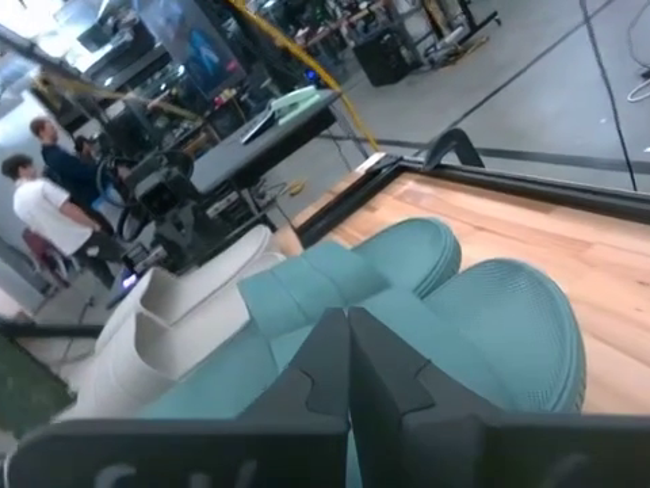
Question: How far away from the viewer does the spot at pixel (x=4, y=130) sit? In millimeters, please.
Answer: ~4238 mm.

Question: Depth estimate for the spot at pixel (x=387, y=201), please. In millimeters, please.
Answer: ~778 mm.

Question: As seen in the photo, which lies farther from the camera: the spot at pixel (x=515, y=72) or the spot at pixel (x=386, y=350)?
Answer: The spot at pixel (x=515, y=72).

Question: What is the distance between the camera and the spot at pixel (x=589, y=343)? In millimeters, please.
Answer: ~358 mm.

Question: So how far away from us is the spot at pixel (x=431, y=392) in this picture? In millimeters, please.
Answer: ~65 mm.

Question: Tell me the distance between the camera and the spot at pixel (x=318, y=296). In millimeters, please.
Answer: ~243 mm.

